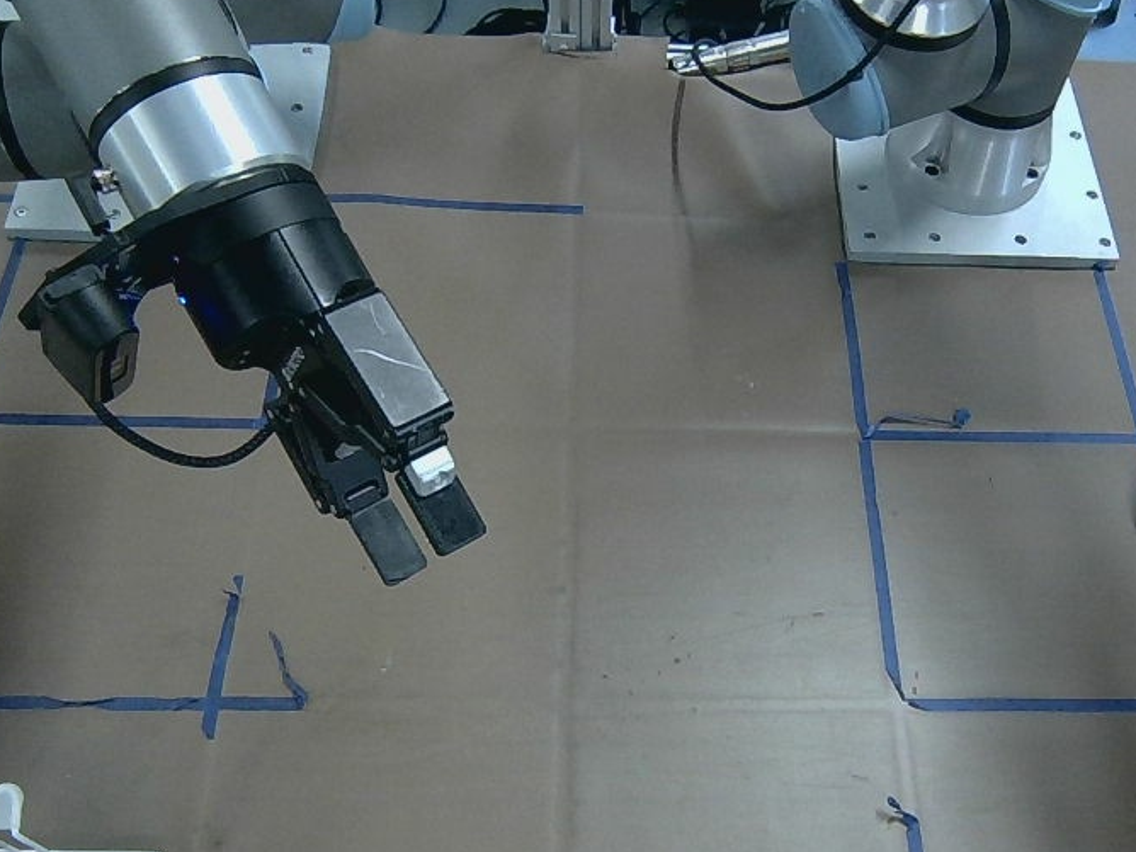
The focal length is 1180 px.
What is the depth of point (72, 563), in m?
0.89
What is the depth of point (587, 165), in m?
1.12
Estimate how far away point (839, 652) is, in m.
0.88
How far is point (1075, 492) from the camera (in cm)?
96.8
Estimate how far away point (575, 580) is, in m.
0.90
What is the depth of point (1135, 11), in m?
2.29
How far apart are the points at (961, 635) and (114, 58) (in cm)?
67.6
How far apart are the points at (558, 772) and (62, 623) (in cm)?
38.2
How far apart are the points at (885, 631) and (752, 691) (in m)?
0.11
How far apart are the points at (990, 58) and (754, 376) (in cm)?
31.0
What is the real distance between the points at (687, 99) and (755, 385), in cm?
32.8
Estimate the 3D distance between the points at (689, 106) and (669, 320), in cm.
25.0
